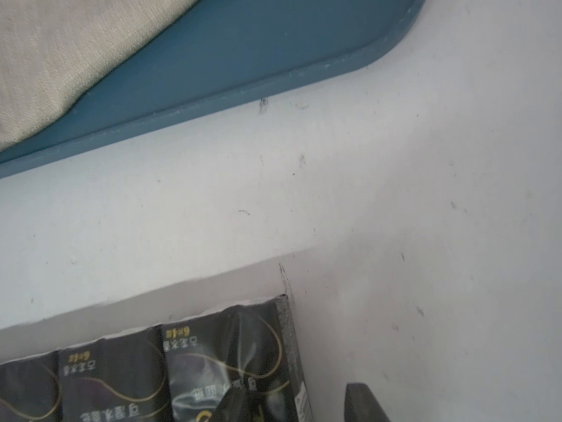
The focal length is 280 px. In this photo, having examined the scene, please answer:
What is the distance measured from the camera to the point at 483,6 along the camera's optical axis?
0.381ft

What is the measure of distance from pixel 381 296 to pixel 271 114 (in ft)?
0.274

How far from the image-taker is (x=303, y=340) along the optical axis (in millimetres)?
110

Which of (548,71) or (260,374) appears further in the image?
(548,71)

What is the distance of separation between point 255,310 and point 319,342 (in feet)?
0.109

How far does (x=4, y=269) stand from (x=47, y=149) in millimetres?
66

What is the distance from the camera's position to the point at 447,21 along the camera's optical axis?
11.7 centimetres

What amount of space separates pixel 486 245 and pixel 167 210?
129 mm

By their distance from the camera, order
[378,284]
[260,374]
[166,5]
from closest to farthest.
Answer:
[260,374]
[378,284]
[166,5]

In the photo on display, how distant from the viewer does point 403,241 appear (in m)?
0.109

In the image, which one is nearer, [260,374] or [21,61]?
[260,374]

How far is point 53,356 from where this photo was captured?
10.7cm

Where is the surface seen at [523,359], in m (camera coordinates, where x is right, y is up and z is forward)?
(0.082, -0.047, 0.096)

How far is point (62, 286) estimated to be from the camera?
5.32 inches

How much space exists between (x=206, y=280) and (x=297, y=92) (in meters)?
0.086

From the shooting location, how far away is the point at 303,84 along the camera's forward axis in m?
0.121

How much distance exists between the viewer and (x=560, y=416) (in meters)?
0.091

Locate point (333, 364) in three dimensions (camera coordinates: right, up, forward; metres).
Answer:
(0.020, -0.056, 0.107)

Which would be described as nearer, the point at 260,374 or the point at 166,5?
the point at 260,374

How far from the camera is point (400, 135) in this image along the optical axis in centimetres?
11.5

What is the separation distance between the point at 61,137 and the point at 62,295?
0.075 meters

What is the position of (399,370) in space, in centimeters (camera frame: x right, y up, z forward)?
(4.3, -5.5, 10.2)

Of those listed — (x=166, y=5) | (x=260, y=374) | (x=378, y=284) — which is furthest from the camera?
(x=166, y=5)
